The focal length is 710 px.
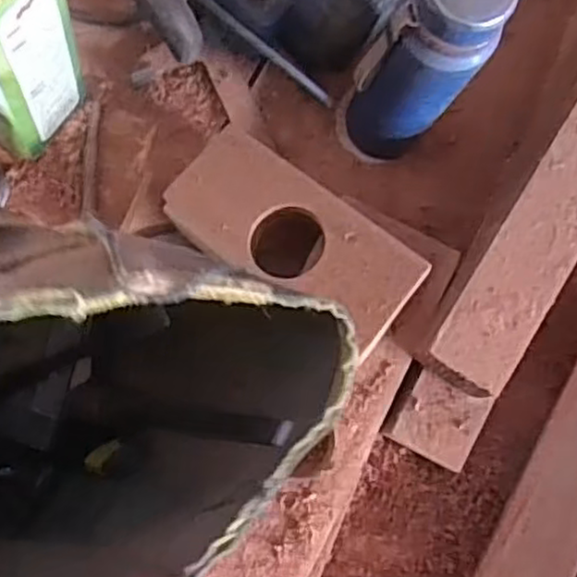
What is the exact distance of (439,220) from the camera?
753 mm

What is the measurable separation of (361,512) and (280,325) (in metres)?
0.273

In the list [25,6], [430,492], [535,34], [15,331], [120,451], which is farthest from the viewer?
[535,34]

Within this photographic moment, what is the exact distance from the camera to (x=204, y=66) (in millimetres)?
739

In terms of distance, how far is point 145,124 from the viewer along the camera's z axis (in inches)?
29.24

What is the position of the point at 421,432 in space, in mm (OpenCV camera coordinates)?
(124, 135, 663)

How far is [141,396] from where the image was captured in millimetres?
587

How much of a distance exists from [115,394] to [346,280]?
22.3cm

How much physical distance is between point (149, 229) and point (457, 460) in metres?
0.368

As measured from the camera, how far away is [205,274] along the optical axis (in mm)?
383

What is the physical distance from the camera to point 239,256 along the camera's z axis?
0.643 meters

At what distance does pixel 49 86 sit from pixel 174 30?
12.8cm

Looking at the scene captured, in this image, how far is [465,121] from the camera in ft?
2.511

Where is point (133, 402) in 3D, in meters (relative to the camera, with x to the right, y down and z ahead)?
(-0.130, 0.096, 0.588)

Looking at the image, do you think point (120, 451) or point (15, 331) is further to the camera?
point (15, 331)

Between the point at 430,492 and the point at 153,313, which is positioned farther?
the point at 430,492

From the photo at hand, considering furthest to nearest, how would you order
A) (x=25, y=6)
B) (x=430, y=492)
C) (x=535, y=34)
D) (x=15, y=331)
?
(x=535, y=34) > (x=430, y=492) > (x=15, y=331) > (x=25, y=6)

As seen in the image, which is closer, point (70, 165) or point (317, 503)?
point (317, 503)

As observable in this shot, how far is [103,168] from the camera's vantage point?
28.22 inches

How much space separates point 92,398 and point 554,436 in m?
0.423

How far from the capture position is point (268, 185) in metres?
0.663

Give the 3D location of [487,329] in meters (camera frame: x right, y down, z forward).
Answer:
(0.175, 0.036, 0.625)

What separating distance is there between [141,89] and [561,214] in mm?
431
